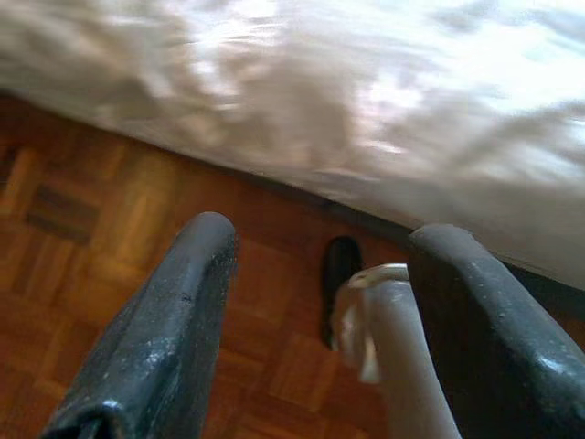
the spot at pixel column 411, row 136 z distance from camera:
26 cm.
depth reading for the spot at pixel column 327, row 152:
28 cm.
camera depth of the spot at pixel column 88, row 33:
26 cm.
farther from camera (the spot at pixel column 395, row 34 vs the spot at pixel column 253, row 375):
The spot at pixel column 253, row 375.
camera range to the spot at pixel column 541, row 77:
24 cm.
3D distance between the spot at pixel column 395, row 34 and the spot at pixel column 253, row 375:
64 cm.
the spot at pixel column 327, row 152 → the spot at pixel column 88, row 33 length:
19 cm.
